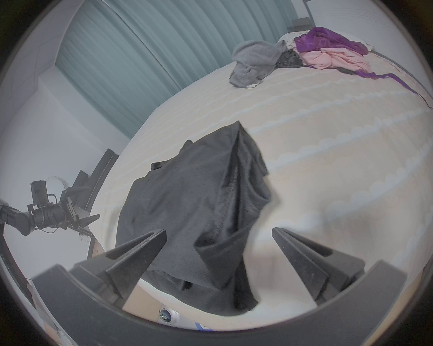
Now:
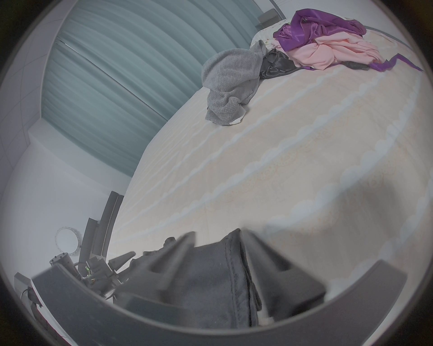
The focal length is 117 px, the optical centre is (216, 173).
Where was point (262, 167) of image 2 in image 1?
[264, 103]
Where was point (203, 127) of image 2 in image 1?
[224, 89]
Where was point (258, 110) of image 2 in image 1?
[269, 82]
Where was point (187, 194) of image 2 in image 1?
[206, 121]
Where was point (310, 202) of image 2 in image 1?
[289, 114]
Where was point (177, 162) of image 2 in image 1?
[197, 109]
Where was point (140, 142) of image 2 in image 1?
[148, 106]
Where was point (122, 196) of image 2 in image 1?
[117, 154]
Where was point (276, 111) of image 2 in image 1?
[280, 83]
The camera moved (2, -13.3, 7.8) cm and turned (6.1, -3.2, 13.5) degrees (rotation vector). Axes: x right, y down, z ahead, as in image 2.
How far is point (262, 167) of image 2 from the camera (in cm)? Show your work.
Match in image 1: (264, 103)
Lens distortion: too large to triangulate
Depth by eye ≈ 14.1 cm
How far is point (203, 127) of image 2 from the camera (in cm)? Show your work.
Match in image 1: (224, 89)
Lens distortion: too large to triangulate
Depth by eye ≈ 32.9 cm
